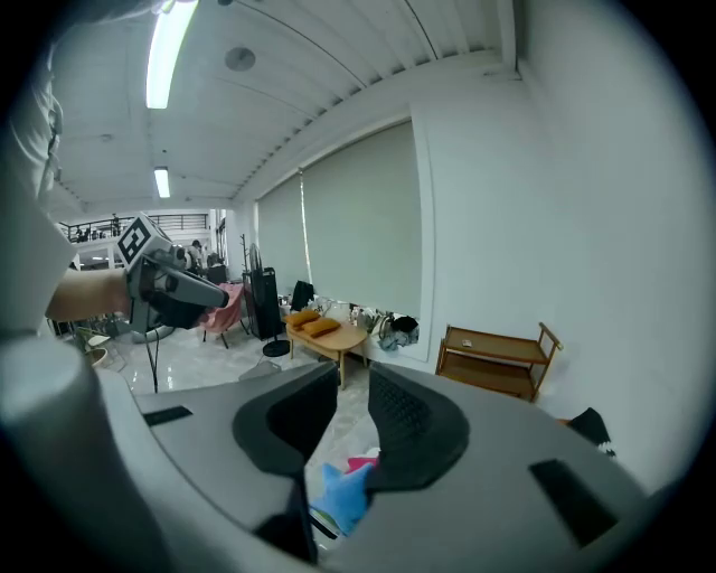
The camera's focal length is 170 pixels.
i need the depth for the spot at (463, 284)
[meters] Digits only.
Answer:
1.15
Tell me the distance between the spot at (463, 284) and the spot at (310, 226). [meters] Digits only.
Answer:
2.05
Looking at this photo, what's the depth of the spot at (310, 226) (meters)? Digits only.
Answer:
2.30
